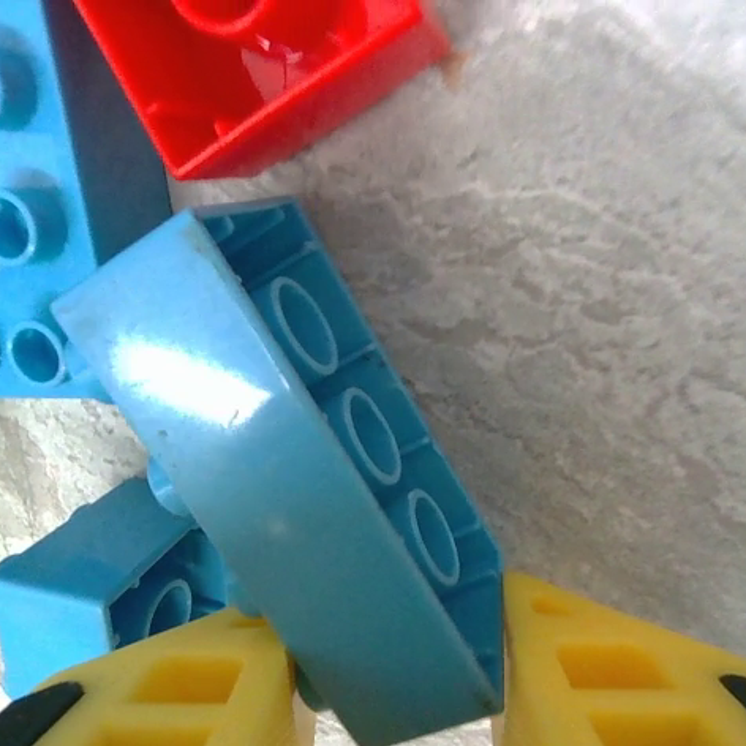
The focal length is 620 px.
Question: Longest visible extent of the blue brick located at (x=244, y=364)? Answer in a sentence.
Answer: I'd put the blue brick located at (x=244, y=364) at 6.2 cm.

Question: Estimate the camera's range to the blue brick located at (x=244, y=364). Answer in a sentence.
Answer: It's about 6.0 cm away.

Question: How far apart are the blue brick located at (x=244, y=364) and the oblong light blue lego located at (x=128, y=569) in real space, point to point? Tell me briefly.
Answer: Looks like 4.6 cm.

